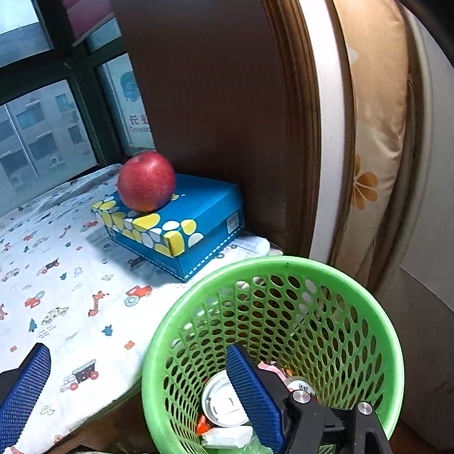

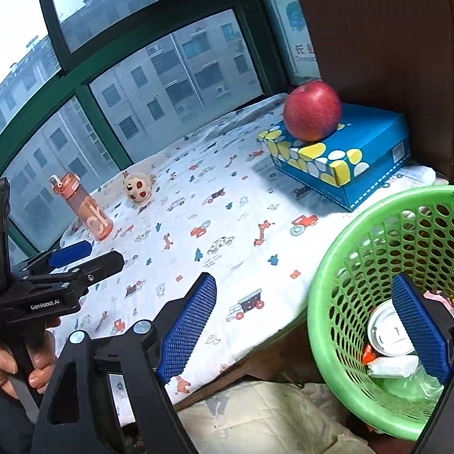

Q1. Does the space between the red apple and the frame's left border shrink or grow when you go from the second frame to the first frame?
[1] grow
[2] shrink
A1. 2

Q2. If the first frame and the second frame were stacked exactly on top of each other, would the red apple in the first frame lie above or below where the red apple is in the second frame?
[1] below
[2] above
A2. 1

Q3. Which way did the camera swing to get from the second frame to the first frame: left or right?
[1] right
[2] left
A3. 1

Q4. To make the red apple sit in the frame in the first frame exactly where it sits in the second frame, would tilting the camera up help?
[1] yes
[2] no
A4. 2

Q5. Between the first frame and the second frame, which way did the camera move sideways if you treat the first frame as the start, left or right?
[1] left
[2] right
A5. 1

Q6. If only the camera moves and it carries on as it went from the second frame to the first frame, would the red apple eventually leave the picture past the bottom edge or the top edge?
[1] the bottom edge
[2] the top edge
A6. 1

